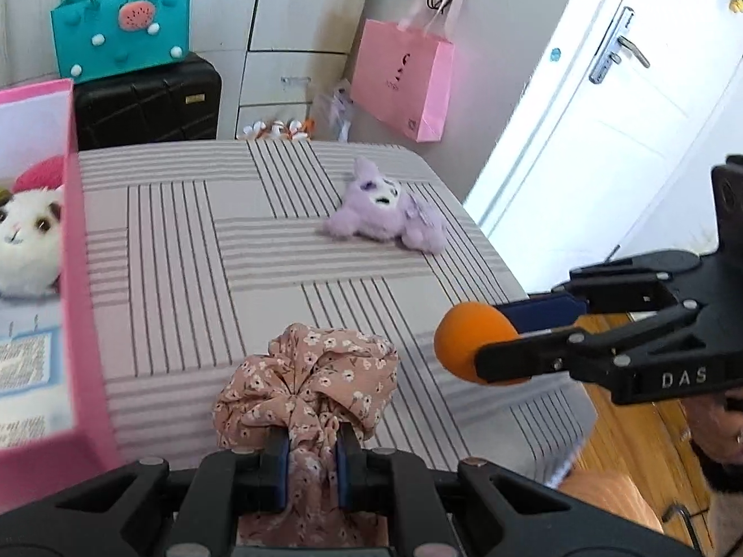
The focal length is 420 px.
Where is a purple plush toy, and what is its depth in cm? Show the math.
Position in the image: (380, 211)
Opposite edges: (344, 194), (446, 243)
Apparent size = sqrt((446 - 344)^2 + (243 - 194)^2) = 113 px
True size: about 10.0 cm
Distance from the camera = focal length * true size / apparent size = 420 * 10.0 / 113 = 37.2 cm
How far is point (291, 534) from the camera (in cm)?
12.2
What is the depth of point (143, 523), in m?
0.074
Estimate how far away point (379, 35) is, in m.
0.862
